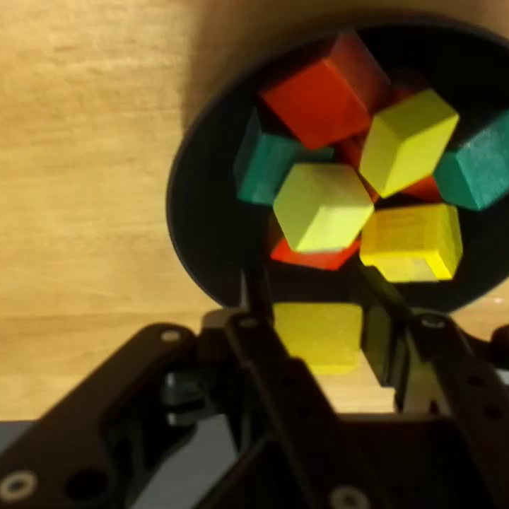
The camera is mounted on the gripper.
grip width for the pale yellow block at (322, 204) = 0.05 m
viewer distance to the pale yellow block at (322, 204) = 0.23 m
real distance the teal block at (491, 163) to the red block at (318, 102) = 0.08 m
